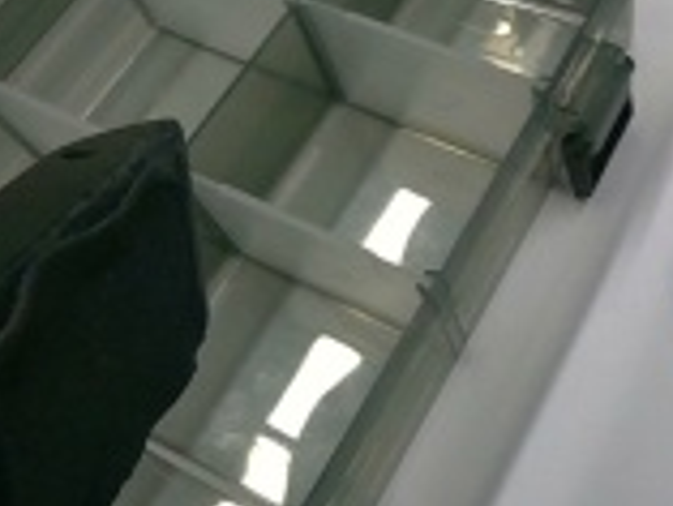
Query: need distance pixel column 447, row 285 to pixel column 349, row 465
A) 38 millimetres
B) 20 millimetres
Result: A
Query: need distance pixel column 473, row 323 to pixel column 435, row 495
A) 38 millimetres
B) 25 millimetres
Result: A
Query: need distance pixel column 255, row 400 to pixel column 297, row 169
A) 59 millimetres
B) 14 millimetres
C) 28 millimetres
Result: A
